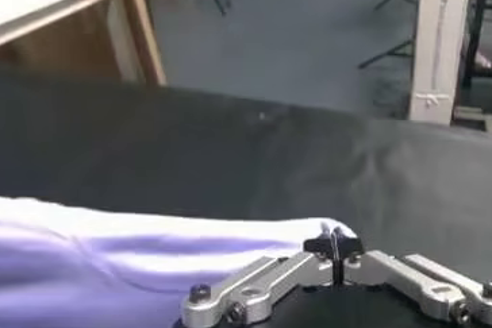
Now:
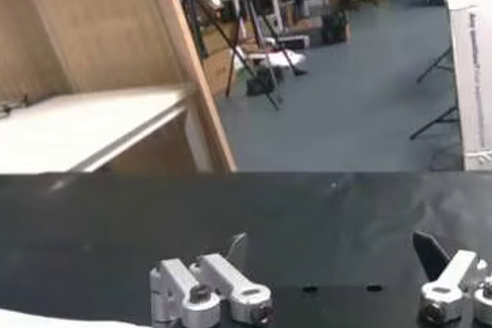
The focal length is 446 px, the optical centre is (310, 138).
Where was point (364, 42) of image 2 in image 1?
out of view
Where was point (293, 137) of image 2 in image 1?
[237, 47]
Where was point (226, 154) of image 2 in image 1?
[153, 58]
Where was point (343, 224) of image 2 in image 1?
[265, 169]
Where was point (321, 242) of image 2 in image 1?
[233, 188]
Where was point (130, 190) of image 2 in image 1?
[9, 88]
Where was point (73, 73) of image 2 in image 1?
out of view
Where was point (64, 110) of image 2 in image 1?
out of view
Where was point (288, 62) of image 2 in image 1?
out of view
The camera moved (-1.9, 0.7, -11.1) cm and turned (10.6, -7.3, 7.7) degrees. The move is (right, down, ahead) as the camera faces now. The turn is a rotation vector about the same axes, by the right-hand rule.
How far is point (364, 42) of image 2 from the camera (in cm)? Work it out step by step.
In image 1: out of view, so can't triangulate
Depth by eye ≈ 499.1 cm
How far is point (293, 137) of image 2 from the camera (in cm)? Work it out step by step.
In image 1: (237, 47)
Lens distortion: small
Corrected for the turn = (237, 47) rotated by (-10.6, 7.3, -7.7) degrees = (290, 138)
Shift in x = 290 − 293 = -3 px, too small to triangulate
Depth by eye ≈ 294.9 cm
